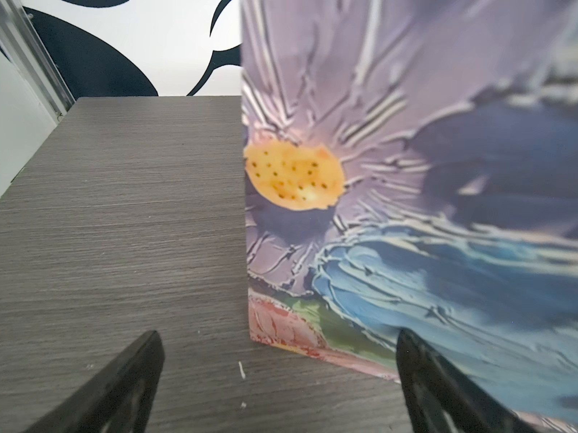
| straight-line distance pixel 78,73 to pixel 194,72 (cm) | 18.8 |
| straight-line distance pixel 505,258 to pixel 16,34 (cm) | 56.2 |
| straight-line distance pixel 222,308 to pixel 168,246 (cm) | 7.7 |
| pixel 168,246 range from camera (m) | 0.217 |
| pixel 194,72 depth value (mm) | 392 |
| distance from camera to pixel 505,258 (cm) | 8.1 |
